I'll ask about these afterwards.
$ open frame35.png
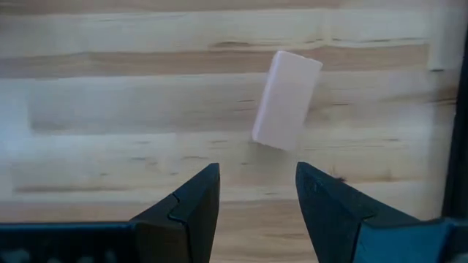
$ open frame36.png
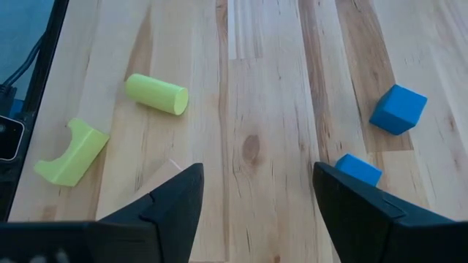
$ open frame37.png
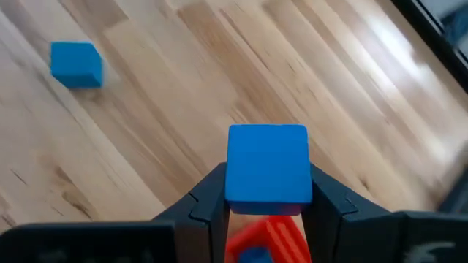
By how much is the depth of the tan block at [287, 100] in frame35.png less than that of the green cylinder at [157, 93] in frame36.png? 8.7 centimeters
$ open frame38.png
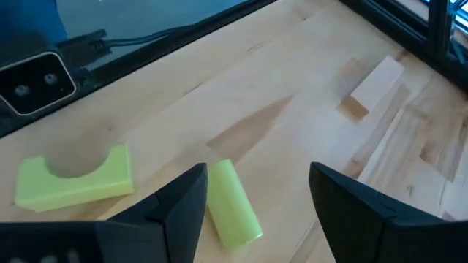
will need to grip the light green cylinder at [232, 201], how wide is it 2.9 centimeters
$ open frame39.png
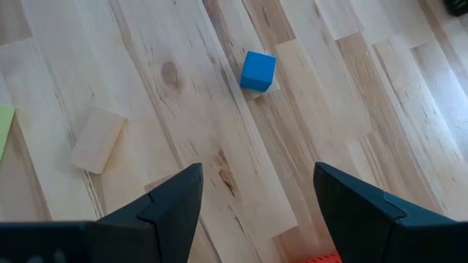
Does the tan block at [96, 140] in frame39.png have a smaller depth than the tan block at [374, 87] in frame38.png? yes
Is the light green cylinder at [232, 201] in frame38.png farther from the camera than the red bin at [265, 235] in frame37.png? no
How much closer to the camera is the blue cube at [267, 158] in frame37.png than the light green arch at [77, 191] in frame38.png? 6.2 centimeters
